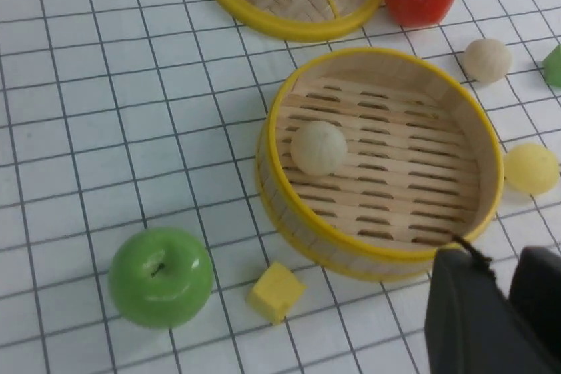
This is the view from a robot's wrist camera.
Operator: If this photo were flipped horizontally, which side would the green apple be on, left or right?
Robot: right
Operator: Taking x to grow rightward, would the offset dx = x_object - x_centre for the green apple be positive or negative?
Robot: negative
